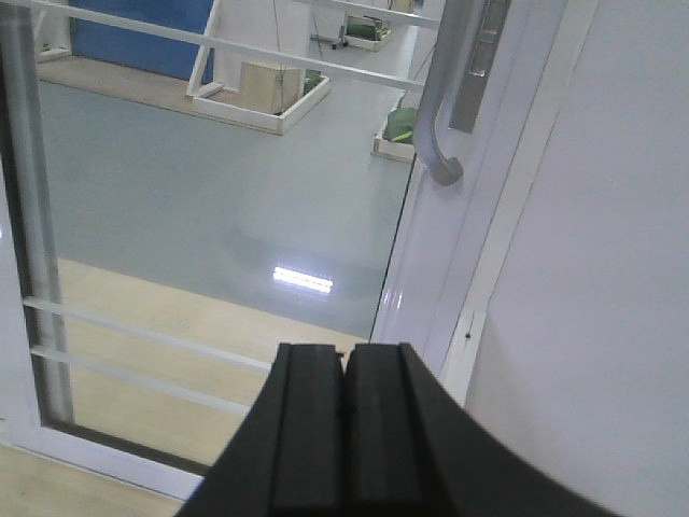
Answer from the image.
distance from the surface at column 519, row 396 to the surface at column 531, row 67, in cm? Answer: 42.8 centimeters
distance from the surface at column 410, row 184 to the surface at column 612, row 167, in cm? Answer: 21.9 centimeters
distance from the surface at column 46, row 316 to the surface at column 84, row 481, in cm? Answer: 34.2 centimeters
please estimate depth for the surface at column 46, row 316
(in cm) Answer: 88.0 centimeters
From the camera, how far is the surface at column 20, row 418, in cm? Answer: 98.4 centimeters
